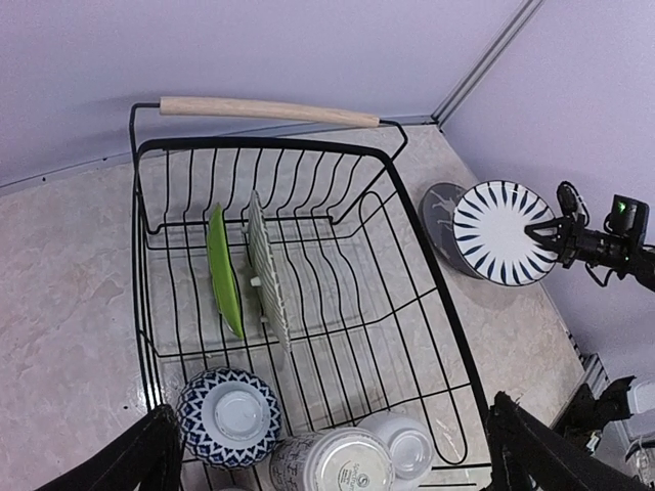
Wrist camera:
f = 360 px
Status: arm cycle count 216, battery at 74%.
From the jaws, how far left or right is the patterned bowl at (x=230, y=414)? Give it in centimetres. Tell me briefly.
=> Approximately 9.2 cm left.
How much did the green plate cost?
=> I can't tell its price from the photo.
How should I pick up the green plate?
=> Grip it gently by its rim and lift it straight up out of the rack.
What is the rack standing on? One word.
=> Countertop
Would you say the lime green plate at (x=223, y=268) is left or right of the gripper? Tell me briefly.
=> Left, I think.
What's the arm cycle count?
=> The arm cycle count is 216.
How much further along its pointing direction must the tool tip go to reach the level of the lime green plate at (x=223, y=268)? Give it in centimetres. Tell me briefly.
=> 21.6 cm ahead.
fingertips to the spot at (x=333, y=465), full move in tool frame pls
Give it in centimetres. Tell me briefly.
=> Should be 0.3 cm right, 18.7 cm down and 9.1 cm forward.
